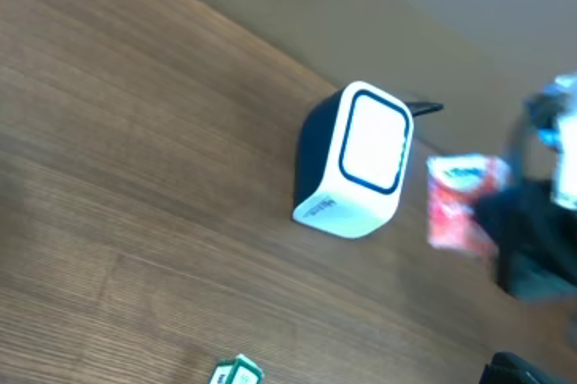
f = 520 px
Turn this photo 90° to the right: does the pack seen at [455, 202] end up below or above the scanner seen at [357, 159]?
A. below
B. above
A. below

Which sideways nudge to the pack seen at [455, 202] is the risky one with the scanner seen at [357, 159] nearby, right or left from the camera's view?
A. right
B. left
B. left

